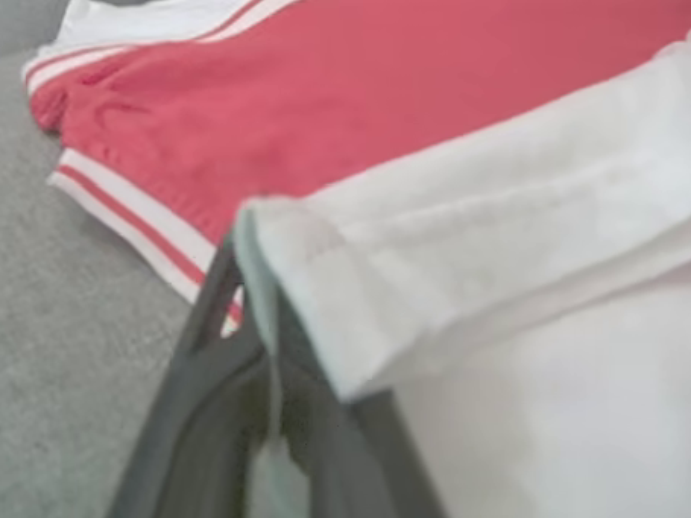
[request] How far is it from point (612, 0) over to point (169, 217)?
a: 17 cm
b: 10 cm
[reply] a: 17 cm
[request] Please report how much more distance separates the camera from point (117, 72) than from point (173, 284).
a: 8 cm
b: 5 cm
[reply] b: 5 cm
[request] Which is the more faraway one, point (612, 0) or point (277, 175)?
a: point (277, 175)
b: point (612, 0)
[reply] b: point (612, 0)
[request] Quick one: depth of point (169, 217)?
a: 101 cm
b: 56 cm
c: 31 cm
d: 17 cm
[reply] d: 17 cm
